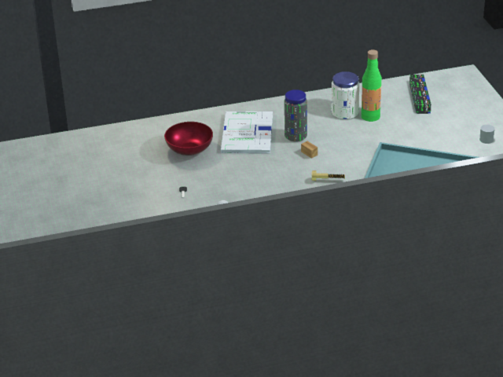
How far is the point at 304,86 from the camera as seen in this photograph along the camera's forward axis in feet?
19.062

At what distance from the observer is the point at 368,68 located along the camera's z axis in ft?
12.692

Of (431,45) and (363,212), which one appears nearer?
(363,212)

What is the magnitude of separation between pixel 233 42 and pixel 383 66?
75.2cm

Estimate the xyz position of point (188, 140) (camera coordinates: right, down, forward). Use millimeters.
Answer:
(-194, -149, 3888)

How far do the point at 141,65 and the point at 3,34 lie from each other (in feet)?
2.593

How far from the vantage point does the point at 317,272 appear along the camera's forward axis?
3.246 metres

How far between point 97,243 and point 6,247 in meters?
0.212

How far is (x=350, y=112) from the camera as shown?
3.953 meters

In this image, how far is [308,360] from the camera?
3.415 metres

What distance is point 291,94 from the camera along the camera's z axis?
3815 mm

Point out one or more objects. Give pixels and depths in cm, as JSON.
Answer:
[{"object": "box", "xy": [420, 94], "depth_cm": 401.4}, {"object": "jar", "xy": [295, 115], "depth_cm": 381.5}]

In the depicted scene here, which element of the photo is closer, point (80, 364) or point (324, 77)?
point (80, 364)

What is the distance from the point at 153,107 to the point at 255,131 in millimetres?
1861

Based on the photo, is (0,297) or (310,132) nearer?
(0,297)

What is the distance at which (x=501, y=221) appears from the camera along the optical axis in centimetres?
331.6

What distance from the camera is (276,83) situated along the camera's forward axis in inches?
229.91

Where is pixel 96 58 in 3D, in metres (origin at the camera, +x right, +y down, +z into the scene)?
(-0.746, -0.625, 6.076)
